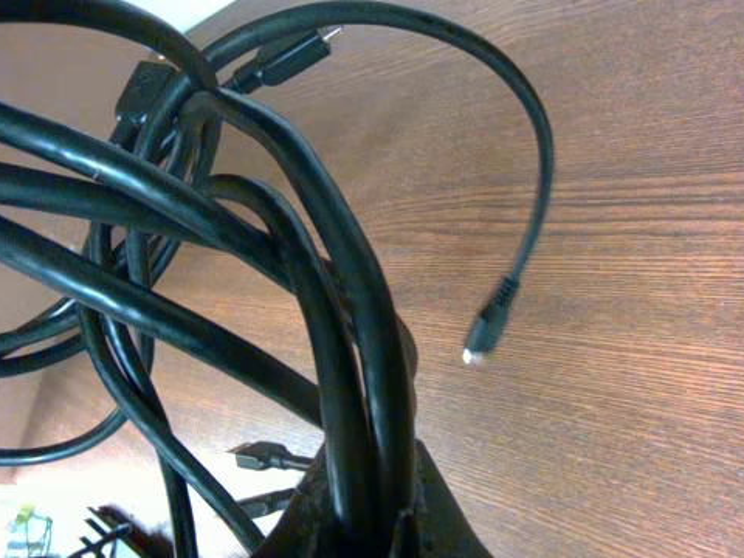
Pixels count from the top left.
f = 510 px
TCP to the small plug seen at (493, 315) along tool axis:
0.227 m.
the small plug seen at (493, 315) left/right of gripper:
Right.
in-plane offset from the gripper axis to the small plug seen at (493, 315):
Right: 0.072 m, down: 0.092 m.
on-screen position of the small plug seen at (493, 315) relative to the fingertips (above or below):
Above.
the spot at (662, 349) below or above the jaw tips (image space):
Above.
